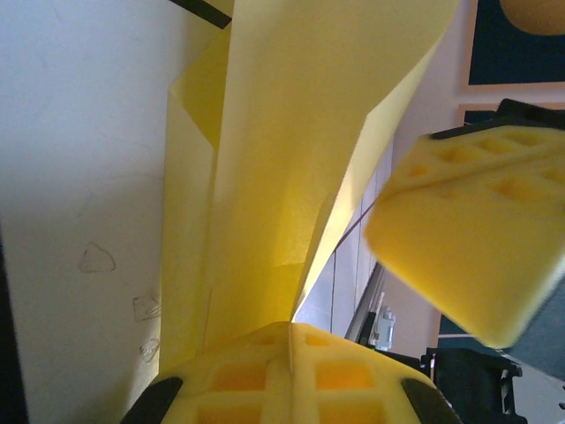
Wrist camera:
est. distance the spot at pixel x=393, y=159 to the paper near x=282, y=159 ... 0.573 metres.
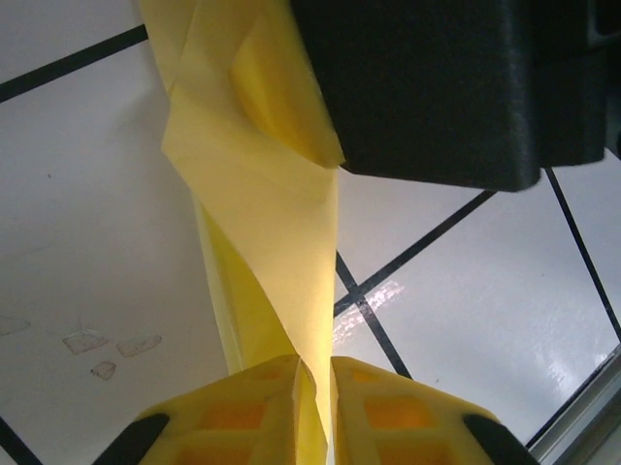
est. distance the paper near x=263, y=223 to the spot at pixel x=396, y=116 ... 0.053 metres.
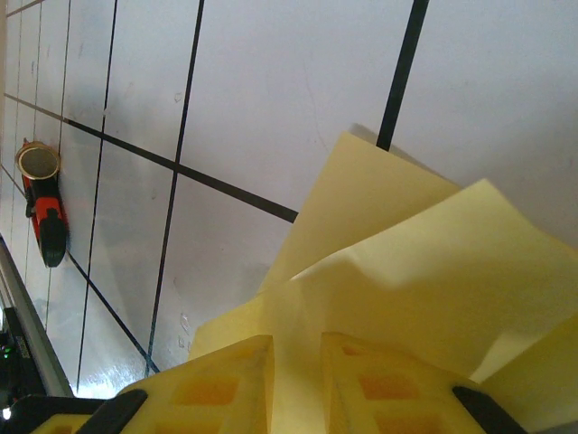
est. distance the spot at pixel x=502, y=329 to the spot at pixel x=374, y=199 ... 0.040 metres.
